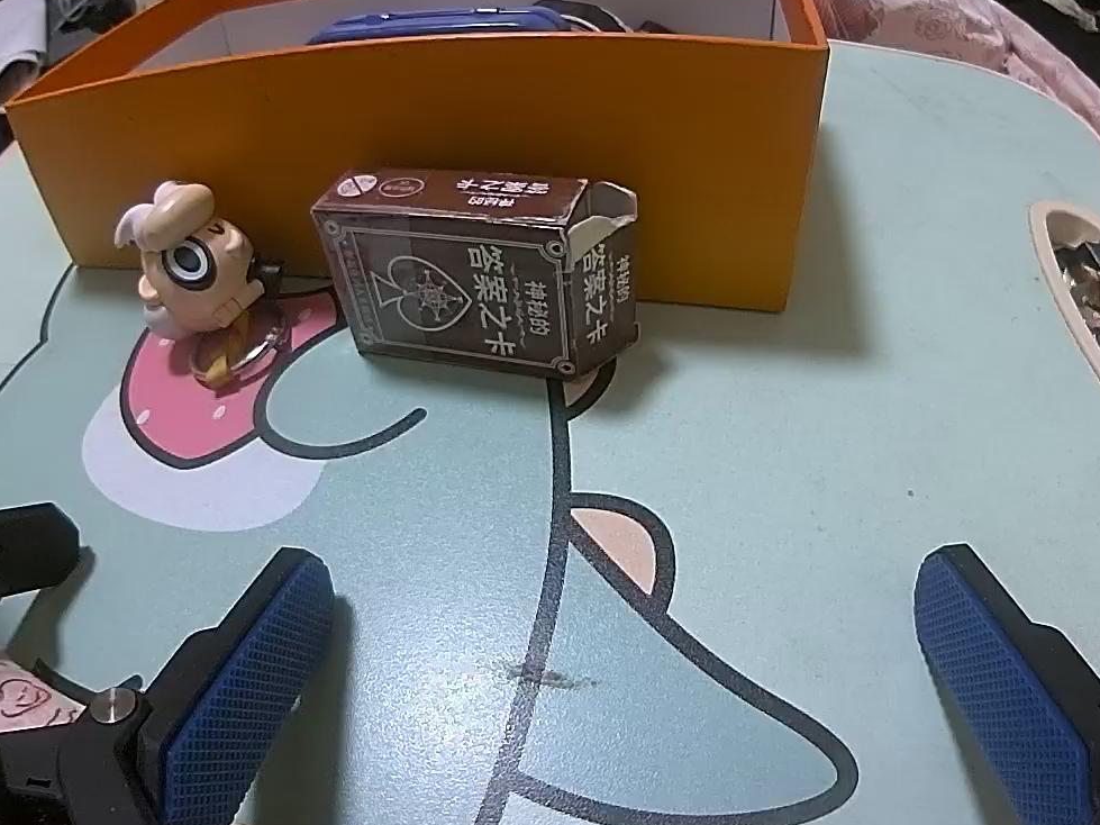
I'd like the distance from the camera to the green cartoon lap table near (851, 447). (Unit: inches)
Roughly 6.0 inches
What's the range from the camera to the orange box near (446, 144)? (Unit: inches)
Roughly 6.3 inches
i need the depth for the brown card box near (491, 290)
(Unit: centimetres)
Roughly 15.4 centimetres
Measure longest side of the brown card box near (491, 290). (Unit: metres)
Roughly 0.077 metres
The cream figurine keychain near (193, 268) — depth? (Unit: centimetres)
Roughly 16.5 centimetres
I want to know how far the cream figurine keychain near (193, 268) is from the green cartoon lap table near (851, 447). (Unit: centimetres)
Roughly 17.8 centimetres
